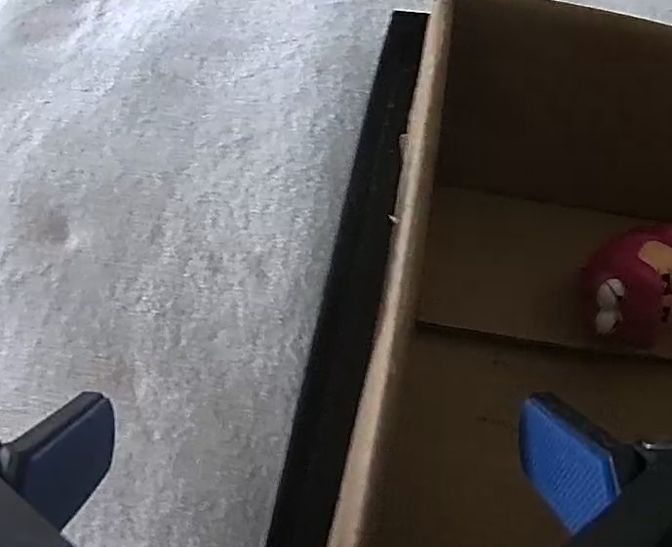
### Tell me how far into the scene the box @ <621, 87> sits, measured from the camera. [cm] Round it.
24 centimeters, roughly.

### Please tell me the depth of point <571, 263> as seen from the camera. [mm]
Close to 274 millimeters.

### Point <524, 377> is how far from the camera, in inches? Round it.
About 10 inches.

